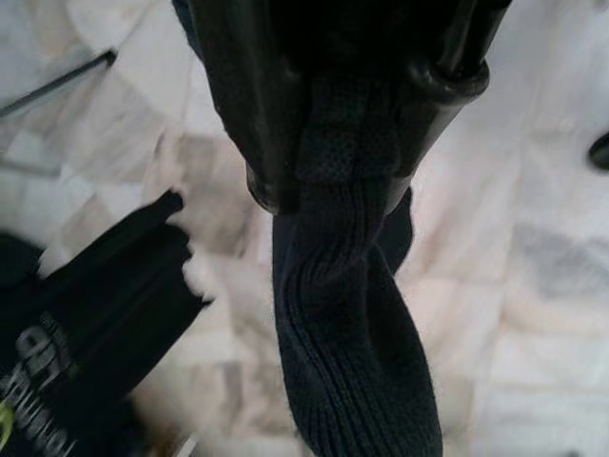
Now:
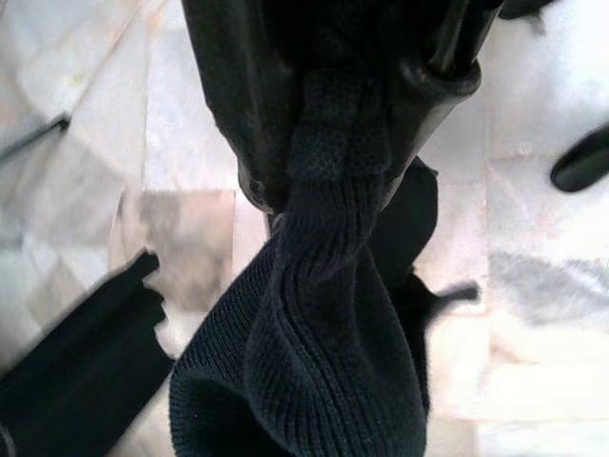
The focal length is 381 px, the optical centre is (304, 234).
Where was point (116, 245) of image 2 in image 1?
[151, 183]
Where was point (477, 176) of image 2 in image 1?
[514, 148]
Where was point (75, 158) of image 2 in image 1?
[118, 94]
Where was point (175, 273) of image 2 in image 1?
[205, 216]
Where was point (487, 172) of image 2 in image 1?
[525, 146]
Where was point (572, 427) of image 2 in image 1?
[566, 395]
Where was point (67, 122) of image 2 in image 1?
[113, 57]
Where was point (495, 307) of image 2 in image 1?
[511, 277]
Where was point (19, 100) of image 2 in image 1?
[67, 30]
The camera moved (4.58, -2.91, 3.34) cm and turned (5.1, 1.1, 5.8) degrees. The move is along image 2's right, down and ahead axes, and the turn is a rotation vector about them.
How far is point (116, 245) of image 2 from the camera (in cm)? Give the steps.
In image 1: (151, 183)
Lens distortion: small
With the camera's turn undone = (151, 183) rotated by (-5.1, -1.1, -5.8) degrees = (141, 233)
Shift in x = 141 − 116 = 25 px
Pixels from centre = 141 − 304 = -163 px
Depth = (focal length × move right − pixels from centre × move ahead) / shift = (381 × 4.58 − (-163) × 3.34) / 25 = (1744.98 − (-544.42)) / 25 = 2289.4 / 25 = 91.6 cm
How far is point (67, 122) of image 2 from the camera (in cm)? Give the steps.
In image 1: (113, 57)
Lens distortion: small
With the camera's turn undone = (113, 57) rotated by (-5.1, -1.1, -5.8) degrees = (96, 115)
Shift in x = 96 − 67 = 29 px
Pixels from centre = 96 − 304 = -208 px
Depth = (focal length × move right − pixels from centre × move ahead) / shift = (381 × 4.58 − (-208) × 3.34) / 29 = (1744.98 − (-694.72)) / 29 = 2439.7 / 29 = 84.1 cm
